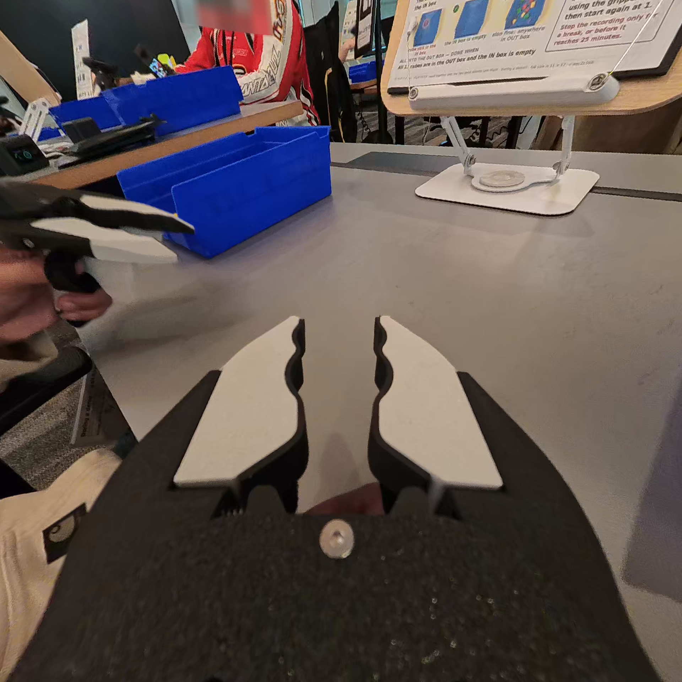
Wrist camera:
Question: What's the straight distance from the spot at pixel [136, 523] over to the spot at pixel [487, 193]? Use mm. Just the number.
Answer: 526

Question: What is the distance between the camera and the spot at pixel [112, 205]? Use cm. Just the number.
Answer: 26.6

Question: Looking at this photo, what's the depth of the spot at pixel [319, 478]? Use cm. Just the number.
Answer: 18.0

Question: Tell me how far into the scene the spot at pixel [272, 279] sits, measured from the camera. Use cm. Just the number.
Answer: 35.5

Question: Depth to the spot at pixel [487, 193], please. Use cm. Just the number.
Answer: 43.2

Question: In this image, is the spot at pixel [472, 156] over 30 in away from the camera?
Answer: No

